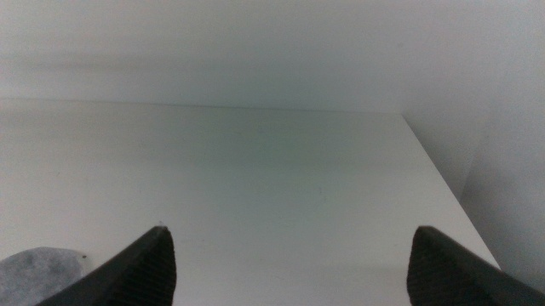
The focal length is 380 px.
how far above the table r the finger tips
I'd estimate 16.3 cm.
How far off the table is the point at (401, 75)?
Its height is 6.8 cm.
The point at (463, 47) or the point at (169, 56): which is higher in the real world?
It's the point at (463, 47).
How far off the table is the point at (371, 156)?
It's 0.0 cm up.
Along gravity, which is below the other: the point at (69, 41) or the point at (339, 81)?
The point at (339, 81) is lower.
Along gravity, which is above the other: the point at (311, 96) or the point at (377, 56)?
It's the point at (377, 56).
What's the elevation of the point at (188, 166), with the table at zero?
It's 0.0 cm up.
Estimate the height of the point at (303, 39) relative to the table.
Its height is 11.9 cm.
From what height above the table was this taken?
It's 24.8 cm up.
